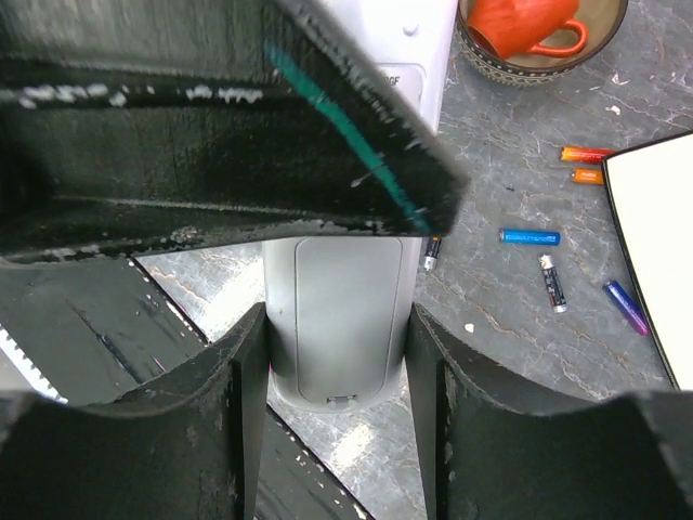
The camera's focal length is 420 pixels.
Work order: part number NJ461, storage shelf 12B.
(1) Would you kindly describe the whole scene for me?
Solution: Black gripper jaws hold a white and grey plastic device over a grey, veined surface. An orange cup lies on its side in a patterned bowl near the top, and small coloured cylinders are scattered to the right beside a white, black-edged item. A scuffed dark part of the equipment fills the upper left.
(2) Please compare the spot at [442, 472] and the spot at [380, 397] and say which is nearer to the camera.
Solution: the spot at [442, 472]
(3) Distance of the spot at [409, 410] from the lens in metres?
Solution: ~0.315 m
(4) Camera distance of the remote control near [341, 294] in metres?
Solution: ~0.115 m
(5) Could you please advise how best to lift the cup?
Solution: Gently, by its handle.
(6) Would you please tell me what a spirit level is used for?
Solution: It is used to check whether a surface is perfectly horizontal or vertical.
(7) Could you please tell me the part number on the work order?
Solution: The part number is NJ461.
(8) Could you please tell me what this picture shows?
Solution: A dark gripper is holding a pale plastic device with a battery-style cover above a grey marbled surface with several small items on it.
